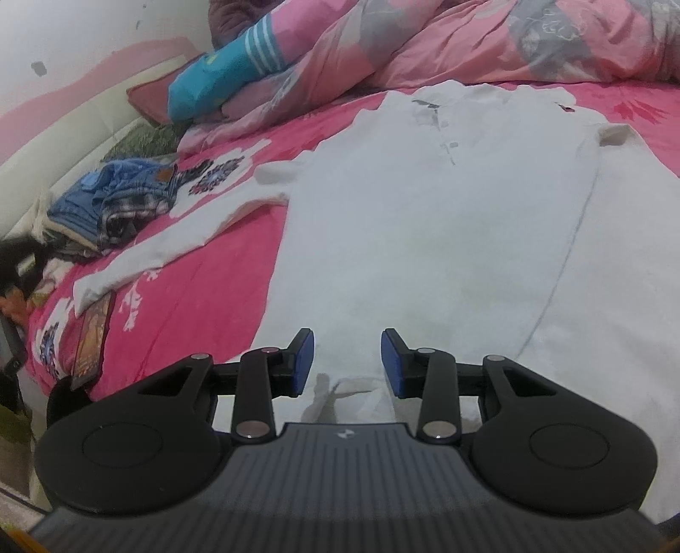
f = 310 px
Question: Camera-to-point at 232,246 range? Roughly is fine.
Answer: 35 cm from the camera.

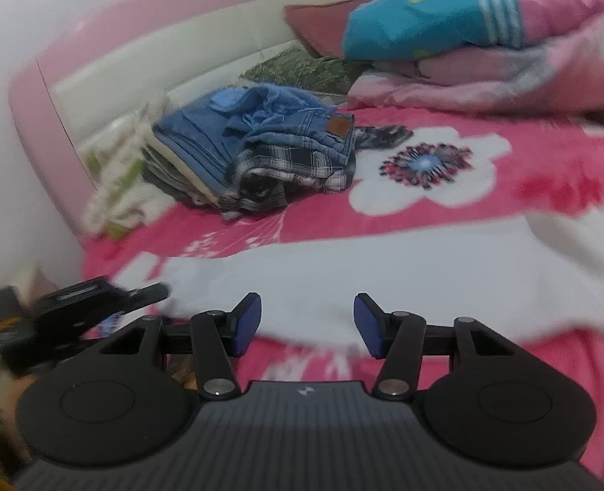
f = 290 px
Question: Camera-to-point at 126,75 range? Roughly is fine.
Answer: 59 cm from the camera.

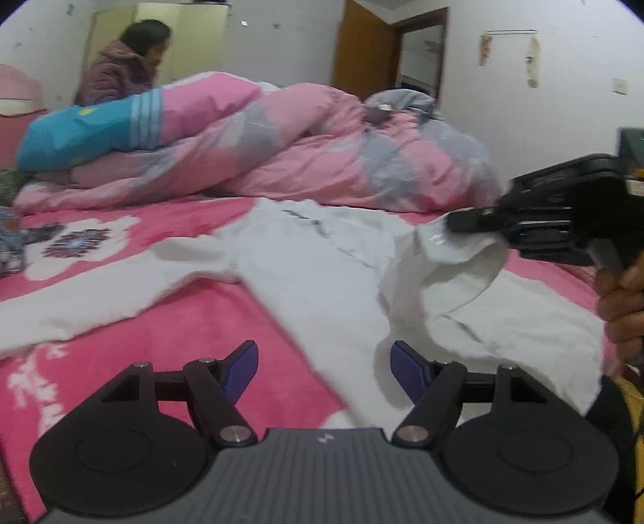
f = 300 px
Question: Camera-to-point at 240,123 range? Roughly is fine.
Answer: 65 cm from the camera.

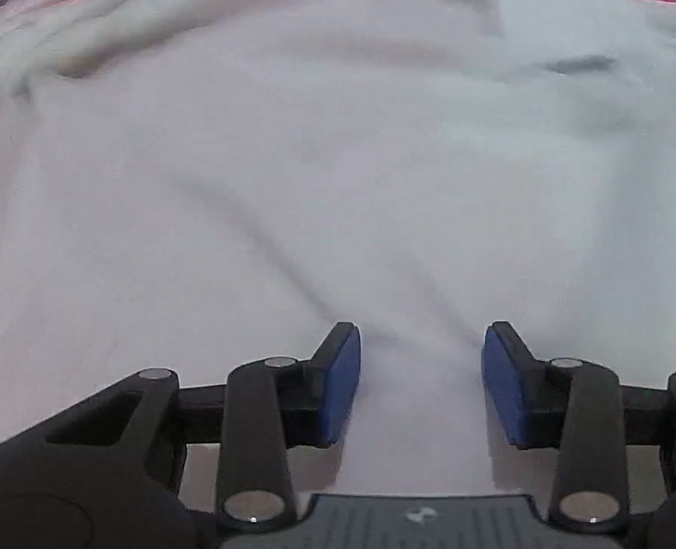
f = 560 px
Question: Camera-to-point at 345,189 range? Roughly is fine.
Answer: 19 cm from the camera.

